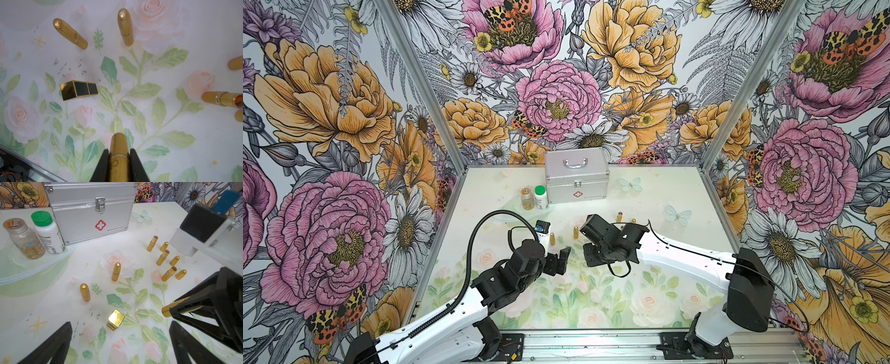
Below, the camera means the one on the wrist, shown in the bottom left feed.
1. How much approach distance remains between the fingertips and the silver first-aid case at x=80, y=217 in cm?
27.2
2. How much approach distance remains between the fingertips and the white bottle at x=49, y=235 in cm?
21.2
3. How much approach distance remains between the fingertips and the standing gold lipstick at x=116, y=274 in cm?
17.9
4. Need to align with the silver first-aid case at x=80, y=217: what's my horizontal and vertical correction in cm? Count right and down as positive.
[-12.2, -8.0]
